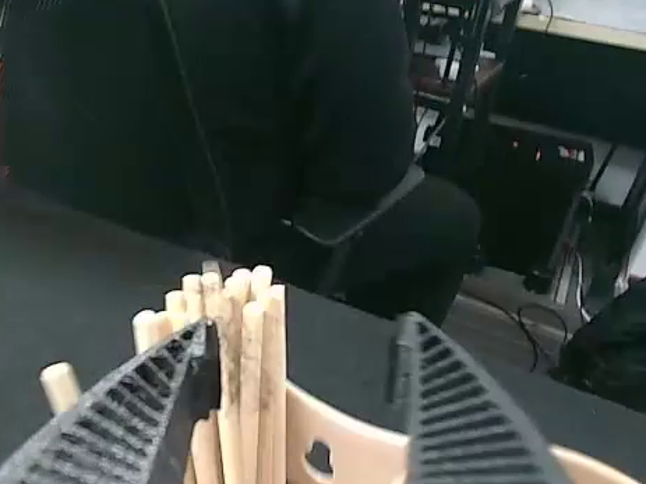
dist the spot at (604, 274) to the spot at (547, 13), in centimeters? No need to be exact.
70 cm
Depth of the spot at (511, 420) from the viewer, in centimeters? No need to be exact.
10 cm
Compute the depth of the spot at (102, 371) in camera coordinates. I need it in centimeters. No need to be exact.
40 cm
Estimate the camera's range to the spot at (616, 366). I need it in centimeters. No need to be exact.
115 cm
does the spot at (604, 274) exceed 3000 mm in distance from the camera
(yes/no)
no
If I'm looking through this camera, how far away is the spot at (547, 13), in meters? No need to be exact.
1.28 m
